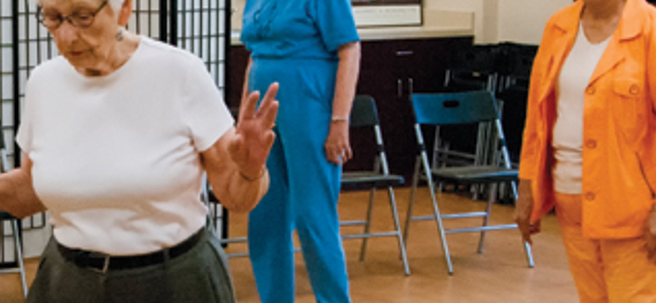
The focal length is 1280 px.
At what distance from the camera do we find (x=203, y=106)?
7.60ft

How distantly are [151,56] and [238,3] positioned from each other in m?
6.48

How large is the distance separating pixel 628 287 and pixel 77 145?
1.56 m

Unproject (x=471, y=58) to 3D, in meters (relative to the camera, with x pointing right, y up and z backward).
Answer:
(0.94, 0.61, -8.53)

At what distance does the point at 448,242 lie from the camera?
7075 millimetres

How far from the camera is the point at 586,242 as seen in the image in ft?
11.0

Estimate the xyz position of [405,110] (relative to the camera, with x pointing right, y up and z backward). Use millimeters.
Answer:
(518, 280, -8731)

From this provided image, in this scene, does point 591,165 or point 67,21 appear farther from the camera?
point 591,165

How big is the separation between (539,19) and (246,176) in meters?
6.41

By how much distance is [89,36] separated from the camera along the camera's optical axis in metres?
2.23

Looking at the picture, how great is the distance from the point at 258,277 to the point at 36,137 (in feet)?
8.54

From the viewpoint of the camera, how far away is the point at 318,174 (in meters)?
4.77

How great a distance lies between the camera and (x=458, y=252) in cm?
679

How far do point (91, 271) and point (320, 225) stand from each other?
8.34 ft

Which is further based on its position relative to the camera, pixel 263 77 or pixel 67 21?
pixel 263 77

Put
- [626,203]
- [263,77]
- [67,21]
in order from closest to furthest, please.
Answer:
[67,21]
[626,203]
[263,77]

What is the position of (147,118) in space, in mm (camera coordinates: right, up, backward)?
(-324, 59, -2283)

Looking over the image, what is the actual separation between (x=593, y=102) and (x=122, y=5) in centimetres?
141

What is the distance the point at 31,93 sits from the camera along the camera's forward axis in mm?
2412

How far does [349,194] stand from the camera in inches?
343

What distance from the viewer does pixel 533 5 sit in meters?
8.50

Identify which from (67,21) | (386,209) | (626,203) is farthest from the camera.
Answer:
(386,209)
